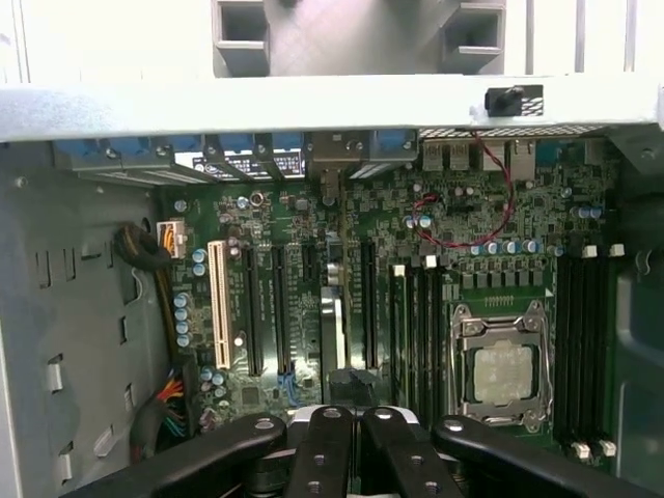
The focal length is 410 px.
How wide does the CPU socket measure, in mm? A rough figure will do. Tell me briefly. Edge to edge, the CPU socket spans 75 mm.
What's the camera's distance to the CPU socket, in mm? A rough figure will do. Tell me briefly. Relative to the camera, the CPU socket sits at a depth of 294 mm.
